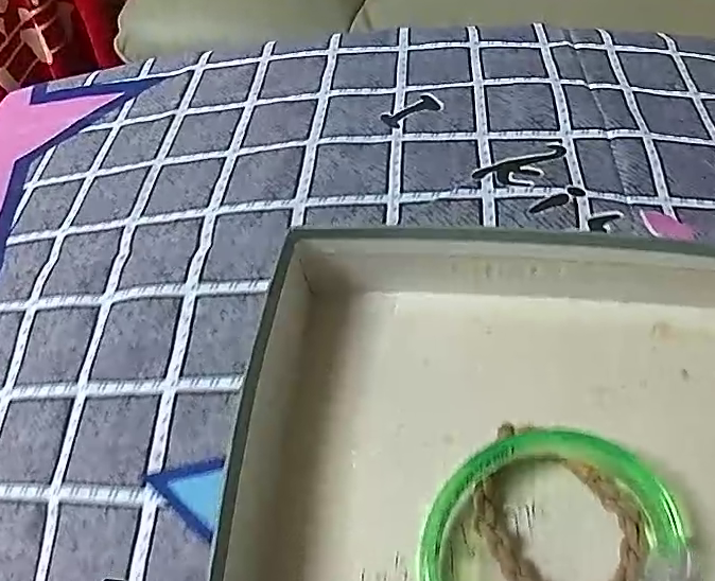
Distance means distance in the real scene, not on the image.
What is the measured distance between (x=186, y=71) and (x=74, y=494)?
0.257 meters

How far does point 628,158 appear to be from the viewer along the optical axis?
27.8 cm

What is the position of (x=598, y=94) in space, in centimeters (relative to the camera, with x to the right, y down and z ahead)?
(12.0, -10.4, 31.1)

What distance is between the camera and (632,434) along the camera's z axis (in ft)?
0.643

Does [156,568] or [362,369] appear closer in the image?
[156,568]

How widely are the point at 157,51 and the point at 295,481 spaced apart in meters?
0.506

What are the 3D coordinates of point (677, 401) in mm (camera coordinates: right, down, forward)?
(108, 35, 201)

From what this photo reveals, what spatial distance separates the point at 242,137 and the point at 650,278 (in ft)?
0.671

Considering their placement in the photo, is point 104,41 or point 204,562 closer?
point 204,562

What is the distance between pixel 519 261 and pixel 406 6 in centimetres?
44.9

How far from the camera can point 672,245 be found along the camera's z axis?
0.683 ft

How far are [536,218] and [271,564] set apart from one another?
16.8cm

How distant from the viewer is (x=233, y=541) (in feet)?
0.543

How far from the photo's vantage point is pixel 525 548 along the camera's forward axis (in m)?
0.177

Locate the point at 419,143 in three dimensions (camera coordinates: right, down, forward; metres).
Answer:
(0.028, -0.069, 0.298)

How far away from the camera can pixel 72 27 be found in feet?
2.404

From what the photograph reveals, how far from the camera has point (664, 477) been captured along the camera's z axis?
0.185m

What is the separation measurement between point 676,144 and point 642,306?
106 millimetres

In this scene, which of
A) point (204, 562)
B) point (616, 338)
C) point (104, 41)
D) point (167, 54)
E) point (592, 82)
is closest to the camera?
point (204, 562)

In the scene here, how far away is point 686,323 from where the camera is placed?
22.0 cm

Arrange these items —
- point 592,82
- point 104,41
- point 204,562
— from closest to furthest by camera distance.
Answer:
point 204,562
point 592,82
point 104,41

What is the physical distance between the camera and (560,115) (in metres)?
0.300

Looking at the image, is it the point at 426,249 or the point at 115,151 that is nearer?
the point at 426,249
